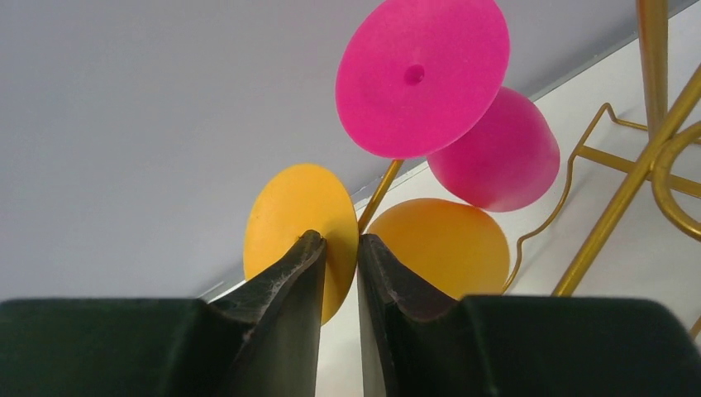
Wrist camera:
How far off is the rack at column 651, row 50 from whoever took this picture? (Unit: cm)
Its depth is about 16.7 centimetres.
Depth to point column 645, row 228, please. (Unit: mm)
Maybe 350 millimetres.
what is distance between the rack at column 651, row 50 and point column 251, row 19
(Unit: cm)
29.2 centimetres or so.
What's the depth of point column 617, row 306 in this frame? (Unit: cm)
I'd estimate 3.4 centimetres.
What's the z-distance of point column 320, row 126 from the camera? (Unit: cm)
45.8 centimetres, roughly.
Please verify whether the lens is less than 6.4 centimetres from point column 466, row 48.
no
